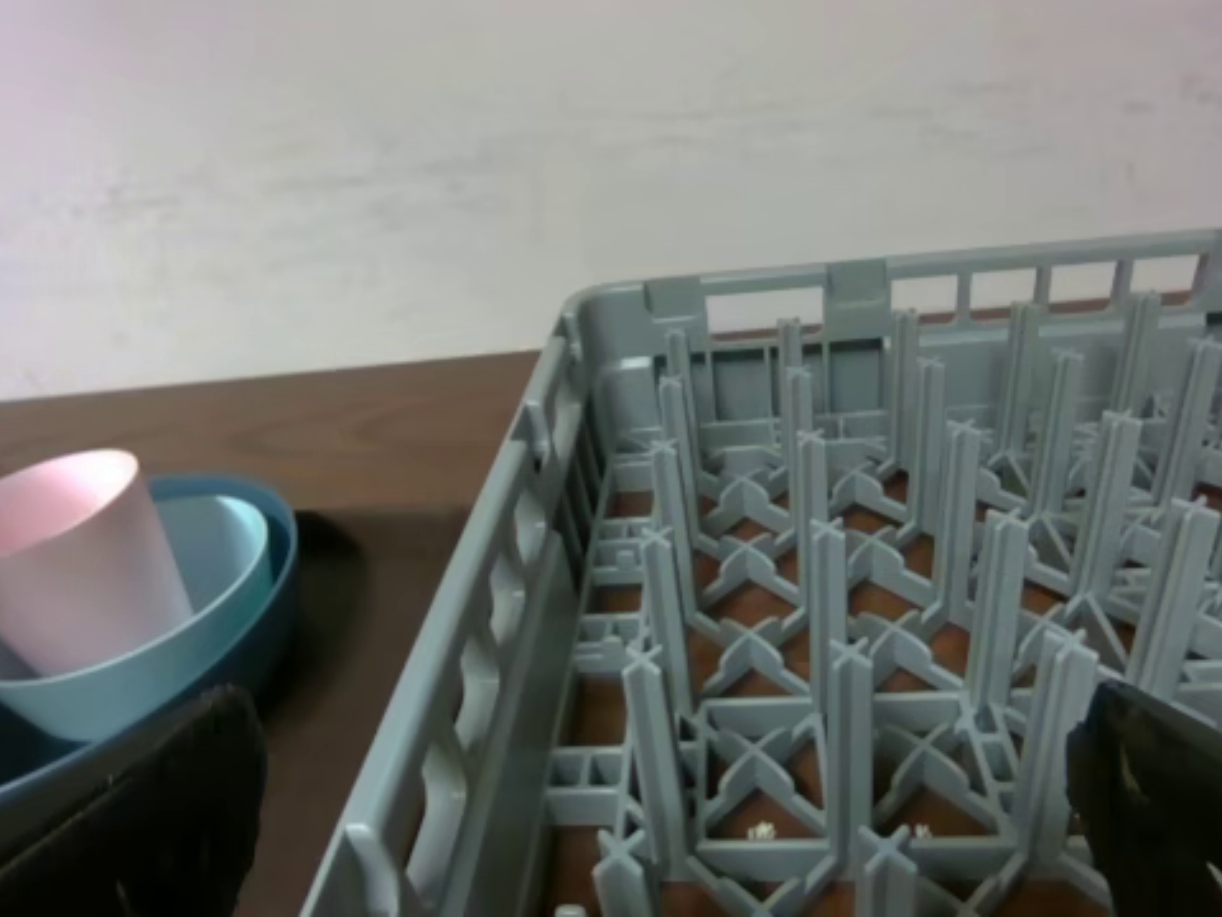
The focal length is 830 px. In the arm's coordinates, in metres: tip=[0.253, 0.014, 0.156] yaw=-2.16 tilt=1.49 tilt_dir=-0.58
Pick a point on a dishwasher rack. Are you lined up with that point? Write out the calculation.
Dishwasher rack: pixel (609, 332)
Spot straight below the gripper: below the image
Offset right in the image ≈ -0.038 m
Offset up in the image ≈ 0.351 m
Image right, in the arm's axes = (cos(yaw), sin(yaw)) = (cos(-2.16), sin(-2.16)) = (-0.556, -0.831)
Image up, in the arm's axes = (-sin(yaw), cos(yaw)) = (0.831, -0.556)
Move = offset right * image right + offset up * image up = -0.038 * (-0.556, -0.831) + 0.351 * (0.831, -0.556) = (0.313, -0.164) m
Goal = tip + move = (0.253, 0.014) + (0.313, -0.164) = (0.566, -0.150) m
Distance to move = sqrt(0.313^2 + (-0.164)^2) = 0.353 m
Lined up (within 0.02 m)? 0.353 >= 0.02, so no
